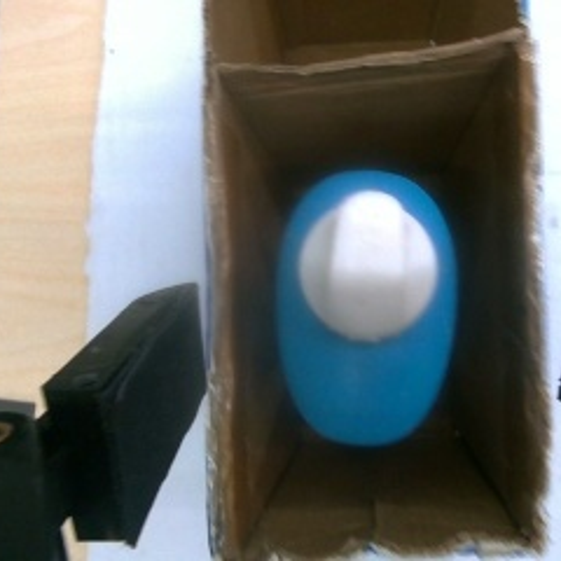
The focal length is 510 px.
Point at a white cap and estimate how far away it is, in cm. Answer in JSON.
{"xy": [368, 267], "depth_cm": 11.2}
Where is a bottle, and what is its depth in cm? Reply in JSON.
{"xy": [365, 384], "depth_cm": 13.6}
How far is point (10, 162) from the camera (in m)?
0.355
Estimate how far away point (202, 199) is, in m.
0.330
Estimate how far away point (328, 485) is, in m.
0.190
